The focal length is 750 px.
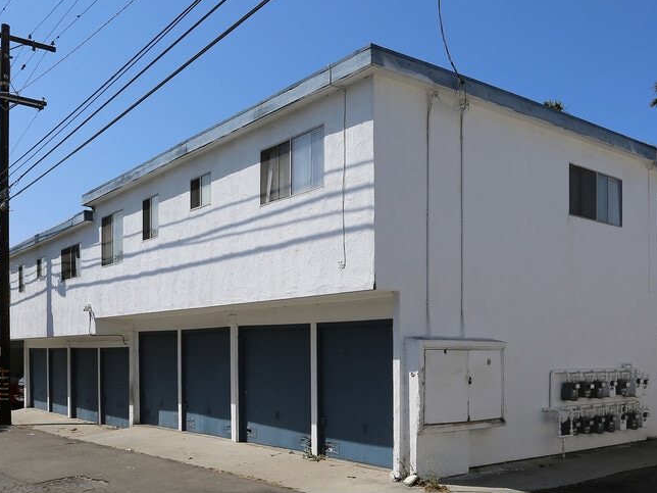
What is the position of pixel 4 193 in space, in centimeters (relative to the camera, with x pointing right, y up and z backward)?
(-918, 150, -2179)

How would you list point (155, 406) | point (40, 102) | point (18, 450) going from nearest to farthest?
1. point (18, 450)
2. point (155, 406)
3. point (40, 102)

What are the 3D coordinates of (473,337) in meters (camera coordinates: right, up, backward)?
(2.24, -1.40, -11.37)

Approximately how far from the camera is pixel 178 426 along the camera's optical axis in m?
17.5

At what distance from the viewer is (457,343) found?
10.6 meters

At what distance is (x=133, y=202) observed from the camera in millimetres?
17698

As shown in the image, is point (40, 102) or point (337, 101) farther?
point (40, 102)

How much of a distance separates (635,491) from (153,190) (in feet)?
37.8

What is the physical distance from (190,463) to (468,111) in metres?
7.57

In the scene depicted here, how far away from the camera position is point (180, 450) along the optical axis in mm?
14560

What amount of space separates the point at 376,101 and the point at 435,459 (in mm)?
5052

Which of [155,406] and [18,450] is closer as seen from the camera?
[18,450]

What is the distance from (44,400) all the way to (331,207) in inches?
776

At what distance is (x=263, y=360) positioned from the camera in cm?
1449

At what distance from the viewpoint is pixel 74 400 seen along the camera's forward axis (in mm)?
23737

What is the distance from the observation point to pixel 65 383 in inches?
982

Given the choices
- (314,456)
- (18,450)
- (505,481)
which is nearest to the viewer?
(505,481)

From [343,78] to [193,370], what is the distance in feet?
29.2

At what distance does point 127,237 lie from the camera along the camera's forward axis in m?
17.8

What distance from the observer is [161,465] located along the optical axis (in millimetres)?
12937

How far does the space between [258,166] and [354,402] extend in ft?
14.0

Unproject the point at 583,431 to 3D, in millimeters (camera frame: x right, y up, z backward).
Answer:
(4473, -3241, -12848)

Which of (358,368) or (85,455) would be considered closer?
(358,368)
